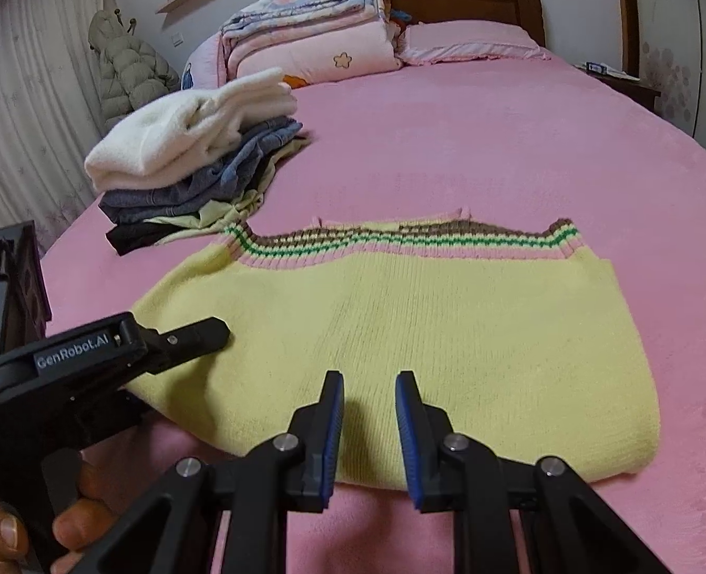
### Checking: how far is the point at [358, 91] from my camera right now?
around 77 cm

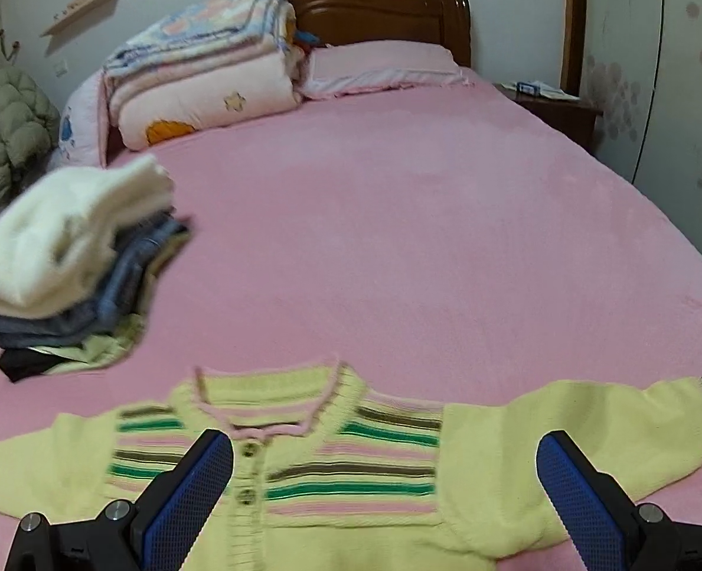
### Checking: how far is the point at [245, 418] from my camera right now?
around 27 cm

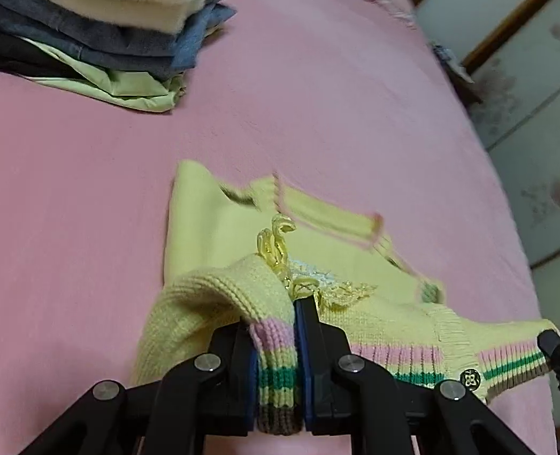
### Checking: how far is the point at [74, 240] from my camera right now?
around 20 cm

